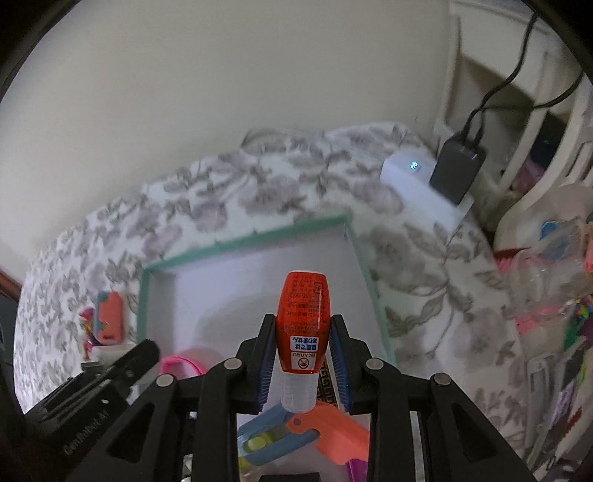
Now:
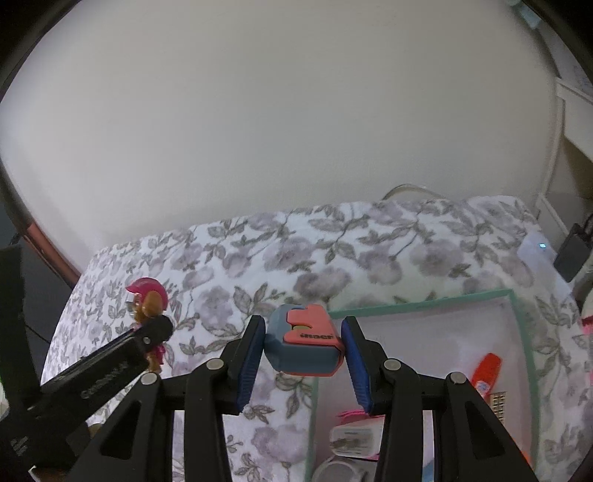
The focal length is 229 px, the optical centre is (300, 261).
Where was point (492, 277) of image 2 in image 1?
[336, 206]
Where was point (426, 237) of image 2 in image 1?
[261, 177]
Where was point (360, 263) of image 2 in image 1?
[192, 216]
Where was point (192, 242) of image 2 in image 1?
[87, 229]
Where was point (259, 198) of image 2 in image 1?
[133, 175]
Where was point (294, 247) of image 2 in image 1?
[148, 213]
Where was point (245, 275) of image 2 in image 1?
[115, 247]
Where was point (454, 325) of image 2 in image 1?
[272, 264]
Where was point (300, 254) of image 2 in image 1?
[151, 218]
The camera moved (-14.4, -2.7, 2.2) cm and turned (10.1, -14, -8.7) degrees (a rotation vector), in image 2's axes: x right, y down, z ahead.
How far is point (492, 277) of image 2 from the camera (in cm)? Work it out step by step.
Same point in image 1: (336, 206)
Lens distortion: too large to triangulate
Depth by eye ≈ 21.8 cm
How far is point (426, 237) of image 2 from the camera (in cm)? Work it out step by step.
Same point in image 1: (261, 177)
Lens distortion: too large to triangulate
Depth by eye ≈ 28.8 cm
